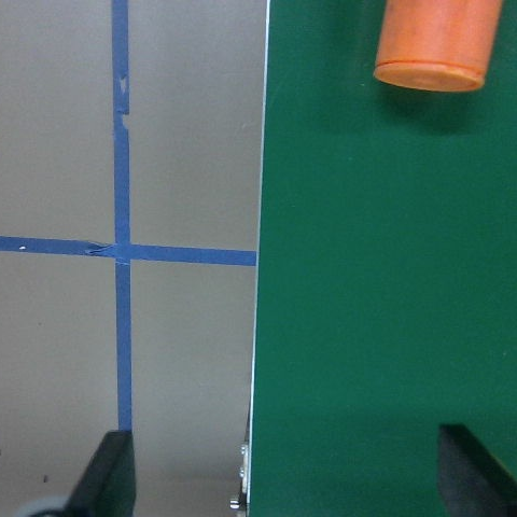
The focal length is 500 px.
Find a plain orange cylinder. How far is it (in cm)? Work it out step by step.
Pixel: (435, 42)
Edges: (379, 45), (492, 45)
Size in pixels = 492 − 379 = 113 px
Real size ≈ 4.5 cm
Depth = focal length × real size ÷ size in pixels = 500 × 4.5 ÷ 113 = 19.9 cm
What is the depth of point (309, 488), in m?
0.278
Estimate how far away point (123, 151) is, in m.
0.318
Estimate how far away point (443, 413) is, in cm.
26.5
